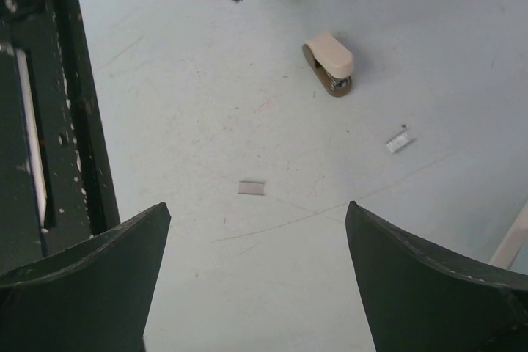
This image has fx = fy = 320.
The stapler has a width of 1.7 inches.
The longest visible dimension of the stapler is 2.6 inches.
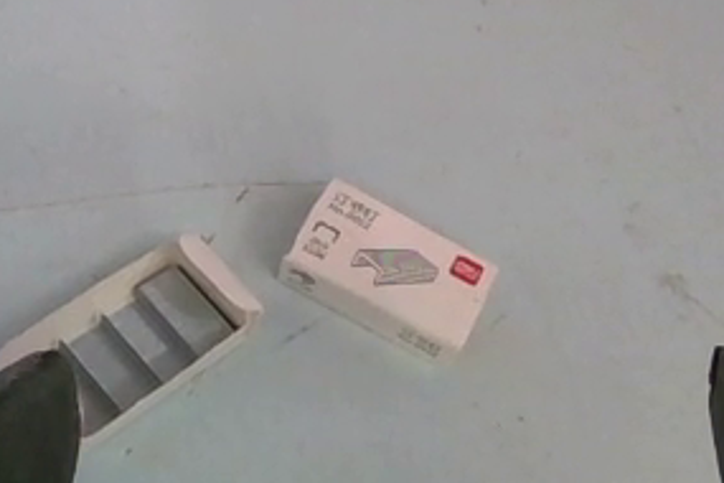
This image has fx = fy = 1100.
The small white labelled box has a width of 1.2 inches.
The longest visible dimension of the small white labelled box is 2.1 inches.
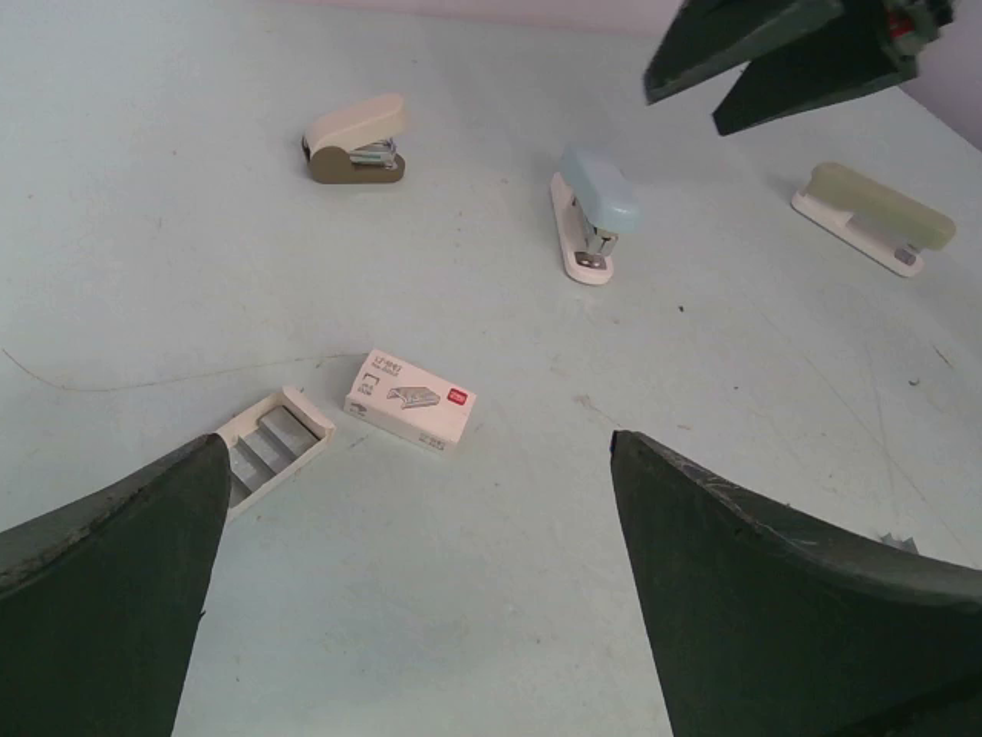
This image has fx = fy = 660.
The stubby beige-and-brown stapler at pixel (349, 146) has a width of 2.3 inches.
